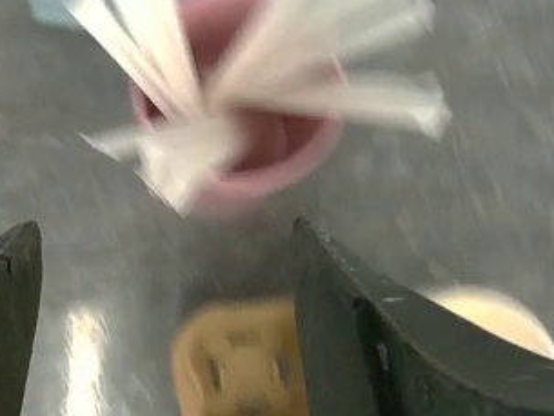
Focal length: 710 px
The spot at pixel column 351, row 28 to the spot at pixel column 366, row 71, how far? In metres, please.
Just about 0.197 metres.

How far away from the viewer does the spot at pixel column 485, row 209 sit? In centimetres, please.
The depth is 54.0 centimetres.

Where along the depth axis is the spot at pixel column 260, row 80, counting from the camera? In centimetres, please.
It's roughly 38.6 centimetres from the lens.

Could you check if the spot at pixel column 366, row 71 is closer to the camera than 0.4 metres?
nope

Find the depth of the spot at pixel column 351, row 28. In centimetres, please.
Roughly 34.1 centimetres.

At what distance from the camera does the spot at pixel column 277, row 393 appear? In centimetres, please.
Looks like 49.3 centimetres.

